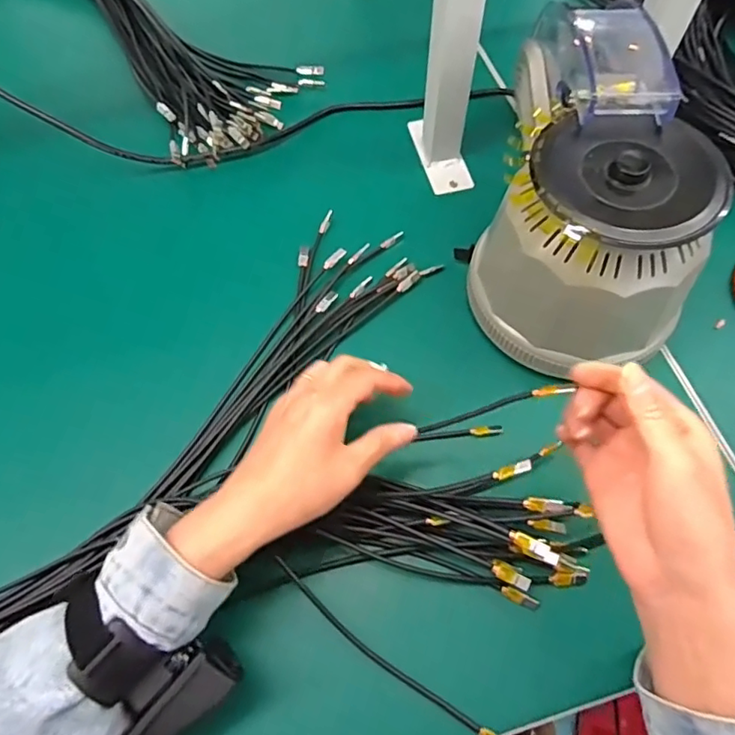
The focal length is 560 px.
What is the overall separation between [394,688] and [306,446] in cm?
21.5

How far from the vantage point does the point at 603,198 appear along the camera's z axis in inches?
13.68

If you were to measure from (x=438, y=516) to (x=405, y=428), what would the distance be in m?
0.070

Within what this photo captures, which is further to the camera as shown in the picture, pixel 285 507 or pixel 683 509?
pixel 285 507

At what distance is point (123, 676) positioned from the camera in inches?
11.87

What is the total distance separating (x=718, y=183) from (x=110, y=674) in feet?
1.435

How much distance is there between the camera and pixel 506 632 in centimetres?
40.2

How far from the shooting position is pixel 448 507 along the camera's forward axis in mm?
389

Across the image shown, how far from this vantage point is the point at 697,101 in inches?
20.14

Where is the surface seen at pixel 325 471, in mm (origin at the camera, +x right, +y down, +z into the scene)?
(-24, 60, 326)

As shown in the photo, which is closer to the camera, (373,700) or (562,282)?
(562,282)

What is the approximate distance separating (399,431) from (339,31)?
525mm

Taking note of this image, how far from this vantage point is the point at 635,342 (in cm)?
39.5

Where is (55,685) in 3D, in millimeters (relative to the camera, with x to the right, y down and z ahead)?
(-155, 157, 282)

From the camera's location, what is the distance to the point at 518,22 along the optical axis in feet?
2.201

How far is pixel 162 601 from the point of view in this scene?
0.958 ft

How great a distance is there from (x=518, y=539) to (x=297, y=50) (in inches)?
22.86

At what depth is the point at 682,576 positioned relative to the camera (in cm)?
27.4

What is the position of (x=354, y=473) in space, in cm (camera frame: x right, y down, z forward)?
(-0.8, 6.2, 33.6)

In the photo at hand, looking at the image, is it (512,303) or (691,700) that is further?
(512,303)

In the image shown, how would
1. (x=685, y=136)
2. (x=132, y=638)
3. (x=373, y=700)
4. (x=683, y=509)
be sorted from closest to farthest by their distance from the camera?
1. (x=683, y=509)
2. (x=132, y=638)
3. (x=685, y=136)
4. (x=373, y=700)

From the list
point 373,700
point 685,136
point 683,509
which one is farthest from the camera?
point 373,700

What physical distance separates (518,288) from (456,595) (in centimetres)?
22.6
